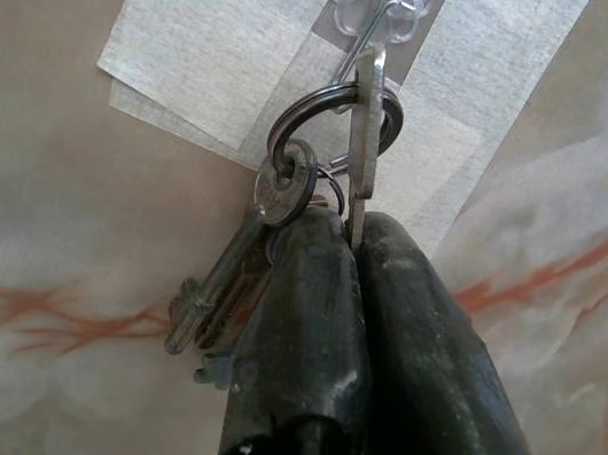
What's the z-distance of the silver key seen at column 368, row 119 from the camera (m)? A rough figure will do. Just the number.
0.09

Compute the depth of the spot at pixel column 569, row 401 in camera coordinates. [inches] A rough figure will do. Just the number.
8

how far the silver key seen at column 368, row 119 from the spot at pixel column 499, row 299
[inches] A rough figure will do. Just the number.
4

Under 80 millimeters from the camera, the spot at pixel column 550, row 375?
no

